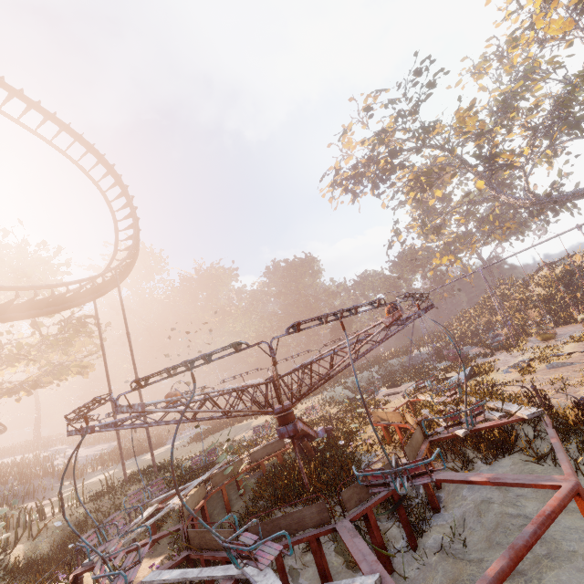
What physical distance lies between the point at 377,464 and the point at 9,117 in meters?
26.4

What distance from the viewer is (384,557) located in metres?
5.13

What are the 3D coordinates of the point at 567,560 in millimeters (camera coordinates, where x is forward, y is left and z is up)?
(4000, -3769, -3681)

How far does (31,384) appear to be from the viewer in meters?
23.4

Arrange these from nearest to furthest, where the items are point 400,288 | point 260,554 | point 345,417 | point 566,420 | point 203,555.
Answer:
point 260,554 < point 203,555 < point 566,420 < point 345,417 < point 400,288

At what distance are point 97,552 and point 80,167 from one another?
23632 millimetres

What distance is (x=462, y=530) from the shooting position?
544 cm

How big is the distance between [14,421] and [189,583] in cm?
8479

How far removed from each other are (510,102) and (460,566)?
38110 millimetres

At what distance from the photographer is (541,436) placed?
6.70 metres

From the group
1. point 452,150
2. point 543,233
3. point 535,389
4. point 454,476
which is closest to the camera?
point 454,476

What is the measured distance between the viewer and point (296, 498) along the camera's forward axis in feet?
25.7

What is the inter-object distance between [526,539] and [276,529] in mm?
3775

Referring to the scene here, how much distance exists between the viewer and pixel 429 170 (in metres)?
30.8

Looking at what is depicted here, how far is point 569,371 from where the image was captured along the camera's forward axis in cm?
1178

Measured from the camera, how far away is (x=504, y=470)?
20.4ft

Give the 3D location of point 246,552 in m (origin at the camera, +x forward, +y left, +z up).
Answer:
(3.65, 0.56, -3.26)

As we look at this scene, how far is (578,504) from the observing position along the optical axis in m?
4.02

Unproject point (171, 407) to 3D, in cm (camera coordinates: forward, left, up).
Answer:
(711, 294, -281)

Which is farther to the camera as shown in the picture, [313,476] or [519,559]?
[313,476]

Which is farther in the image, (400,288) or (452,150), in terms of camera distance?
(400,288)

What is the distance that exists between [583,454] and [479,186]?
29061 millimetres

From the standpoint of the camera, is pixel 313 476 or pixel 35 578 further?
pixel 35 578
